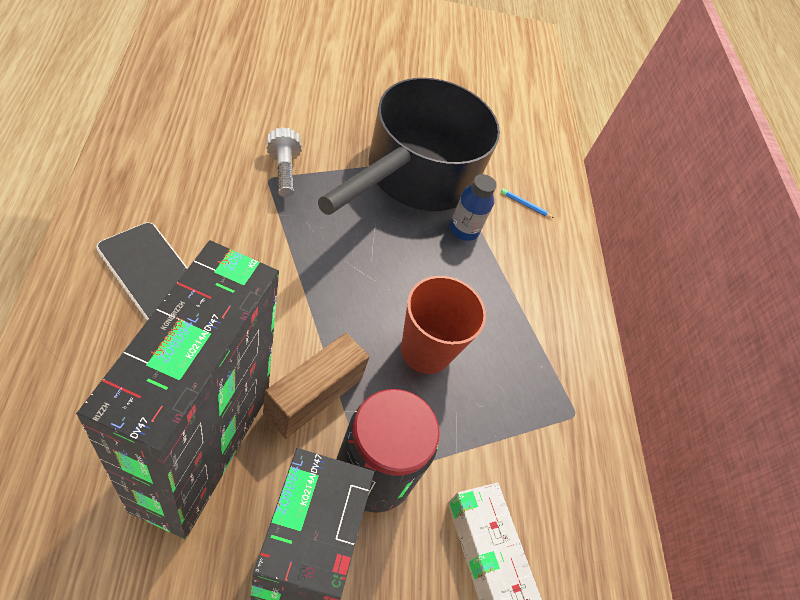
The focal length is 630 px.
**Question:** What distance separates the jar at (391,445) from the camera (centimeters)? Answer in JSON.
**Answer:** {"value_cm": 55.3}

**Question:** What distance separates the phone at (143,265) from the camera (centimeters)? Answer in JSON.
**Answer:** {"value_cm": 73.5}

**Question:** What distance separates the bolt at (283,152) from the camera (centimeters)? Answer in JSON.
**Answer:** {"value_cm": 84.6}

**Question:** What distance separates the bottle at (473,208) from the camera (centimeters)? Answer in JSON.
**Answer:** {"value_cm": 82.1}

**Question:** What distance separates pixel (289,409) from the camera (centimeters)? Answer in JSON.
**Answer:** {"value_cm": 62.2}

